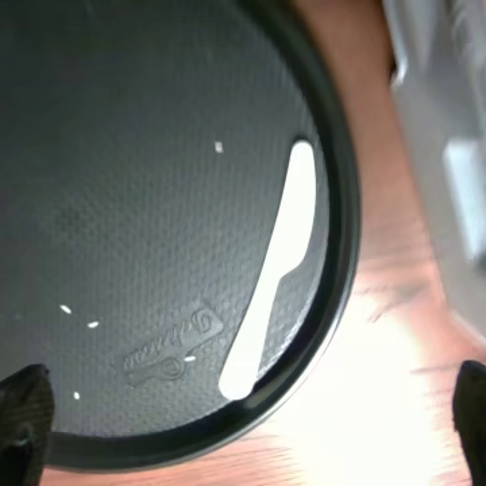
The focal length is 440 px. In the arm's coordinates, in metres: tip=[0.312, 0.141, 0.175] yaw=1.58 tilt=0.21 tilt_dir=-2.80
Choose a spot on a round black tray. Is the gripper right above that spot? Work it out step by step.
Round black tray: at (87, 452)
Spot straight below the gripper: (274, 231)
Gap right in the picture ≈ -0.137 m
Gap up in the picture ≈ -0.171 m
Picture right, in the arm's axes = (cos(yaw), sin(yaw)) = (cos(1.58), sin(1.58)) = (-0.009, 1.000)
Picture up, in the arm's axes = (-sin(yaw), cos(yaw)) = (-1.000, -0.009)
Move = gap right × picture right + gap up × picture up = -0.137 × (-0.009, 1.000) + (-0.171) × (-1.000, -0.009) = (0.172, -0.135) m
New position = tip + move = (0.312, 0.141) + (0.172, -0.135) = (0.484, 0.006) m
Length of the move = √(0.172² + (-0.135)²) = 0.219 m
Lined up (within 0.02 m)? 0.219 ≥ 0.02, so no
